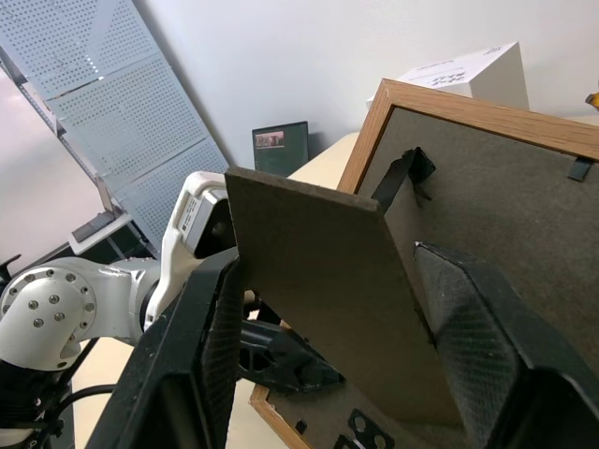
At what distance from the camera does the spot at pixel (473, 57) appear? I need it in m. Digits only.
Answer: 0.484
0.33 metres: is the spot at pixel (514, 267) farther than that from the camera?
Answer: No.
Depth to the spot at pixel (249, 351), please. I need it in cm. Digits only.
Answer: 18.1
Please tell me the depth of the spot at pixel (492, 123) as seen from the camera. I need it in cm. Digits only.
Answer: 13.9
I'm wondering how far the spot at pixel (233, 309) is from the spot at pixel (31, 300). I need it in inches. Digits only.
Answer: 8.6
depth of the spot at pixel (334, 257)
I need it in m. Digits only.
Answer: 0.084
